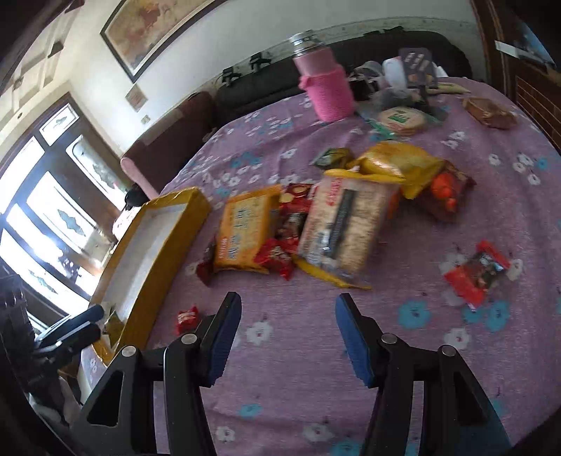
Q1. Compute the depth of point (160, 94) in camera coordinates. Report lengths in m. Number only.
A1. 1.570

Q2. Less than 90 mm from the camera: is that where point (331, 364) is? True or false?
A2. False.

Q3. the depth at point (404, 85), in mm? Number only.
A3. 317

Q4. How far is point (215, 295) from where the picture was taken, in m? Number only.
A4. 0.229

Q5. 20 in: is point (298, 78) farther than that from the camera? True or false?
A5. True.

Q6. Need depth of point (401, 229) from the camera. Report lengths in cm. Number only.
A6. 18.0

